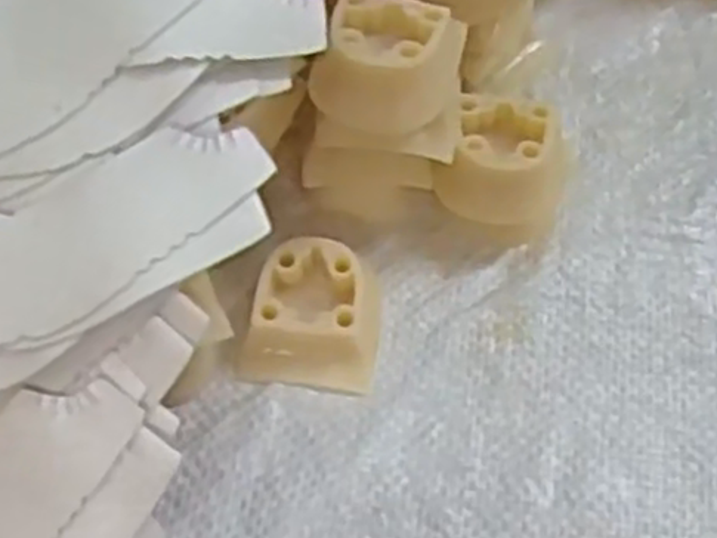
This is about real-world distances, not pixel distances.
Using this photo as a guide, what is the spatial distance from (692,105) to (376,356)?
5.60 inches

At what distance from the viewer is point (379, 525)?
27.0 cm

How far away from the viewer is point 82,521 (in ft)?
0.801

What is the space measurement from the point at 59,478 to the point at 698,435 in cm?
17.2

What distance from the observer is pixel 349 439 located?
11.11 inches

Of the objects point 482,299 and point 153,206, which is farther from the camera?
point 482,299

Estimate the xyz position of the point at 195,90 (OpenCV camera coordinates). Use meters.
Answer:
(-0.039, -0.043, 0.247)

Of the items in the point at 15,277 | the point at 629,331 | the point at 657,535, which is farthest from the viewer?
the point at 629,331

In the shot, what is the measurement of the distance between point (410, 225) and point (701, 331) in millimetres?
94

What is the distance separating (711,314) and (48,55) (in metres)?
0.199

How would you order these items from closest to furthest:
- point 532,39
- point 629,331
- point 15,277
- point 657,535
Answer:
point 15,277
point 657,535
point 629,331
point 532,39

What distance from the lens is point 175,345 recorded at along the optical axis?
0.780 ft

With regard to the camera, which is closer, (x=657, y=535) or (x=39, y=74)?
(x=39, y=74)

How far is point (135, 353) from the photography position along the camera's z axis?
238 millimetres

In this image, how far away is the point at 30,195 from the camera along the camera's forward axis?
242 mm

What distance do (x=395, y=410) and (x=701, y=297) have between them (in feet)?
0.328

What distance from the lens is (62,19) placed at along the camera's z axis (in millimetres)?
243

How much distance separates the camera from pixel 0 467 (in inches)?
9.65

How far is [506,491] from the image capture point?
27.5cm

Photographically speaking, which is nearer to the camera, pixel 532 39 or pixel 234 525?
pixel 234 525

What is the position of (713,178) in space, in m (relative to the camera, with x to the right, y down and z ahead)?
(0.115, -0.029, 0.324)

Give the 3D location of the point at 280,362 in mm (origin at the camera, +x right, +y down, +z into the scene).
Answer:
(-22, 27, 290)
